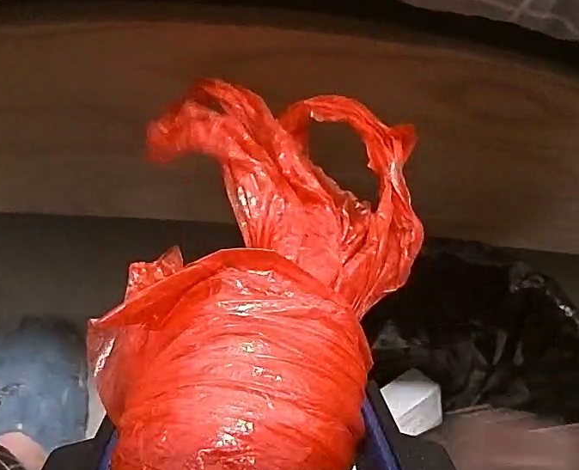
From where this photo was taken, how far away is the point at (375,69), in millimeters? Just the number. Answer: 213
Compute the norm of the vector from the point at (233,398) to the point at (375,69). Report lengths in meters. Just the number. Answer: 0.166
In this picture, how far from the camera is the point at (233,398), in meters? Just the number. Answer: 0.085
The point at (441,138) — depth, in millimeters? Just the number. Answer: 253
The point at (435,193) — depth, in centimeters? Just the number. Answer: 30.0
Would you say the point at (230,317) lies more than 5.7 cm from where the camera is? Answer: Yes.
